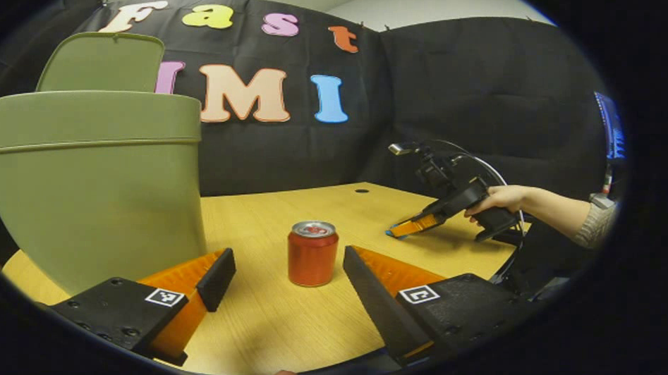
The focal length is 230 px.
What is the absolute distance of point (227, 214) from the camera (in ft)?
1.803

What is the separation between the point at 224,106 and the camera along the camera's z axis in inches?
27.26

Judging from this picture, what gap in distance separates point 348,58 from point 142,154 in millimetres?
1158

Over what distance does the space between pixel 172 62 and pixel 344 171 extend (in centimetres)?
92.8

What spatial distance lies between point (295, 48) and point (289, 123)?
43.6cm

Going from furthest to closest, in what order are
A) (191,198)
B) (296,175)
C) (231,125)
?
(296,175), (231,125), (191,198)

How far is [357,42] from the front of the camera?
1.005 metres

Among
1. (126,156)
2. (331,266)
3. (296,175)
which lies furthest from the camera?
(296,175)

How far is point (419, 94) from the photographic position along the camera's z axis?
2.968 ft

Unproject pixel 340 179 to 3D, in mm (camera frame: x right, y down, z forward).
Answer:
(31, -42, 1040)

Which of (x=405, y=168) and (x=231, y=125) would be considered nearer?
(x=231, y=125)

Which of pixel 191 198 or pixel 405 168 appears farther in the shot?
pixel 405 168

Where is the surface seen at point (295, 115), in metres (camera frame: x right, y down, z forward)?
(-0.151, -0.339, 0.862)

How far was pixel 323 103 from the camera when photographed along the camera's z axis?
0.913m

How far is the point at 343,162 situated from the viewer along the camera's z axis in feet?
3.361

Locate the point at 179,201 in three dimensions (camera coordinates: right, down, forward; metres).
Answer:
(-0.121, 0.016, 0.145)

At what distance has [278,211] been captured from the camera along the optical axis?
62.0 centimetres

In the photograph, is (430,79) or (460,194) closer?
(460,194)

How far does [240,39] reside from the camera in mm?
690

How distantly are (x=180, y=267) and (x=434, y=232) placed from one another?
1.658ft

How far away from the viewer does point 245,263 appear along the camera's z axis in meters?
0.319

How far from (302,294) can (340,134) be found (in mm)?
847

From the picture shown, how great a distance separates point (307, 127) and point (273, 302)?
804 mm
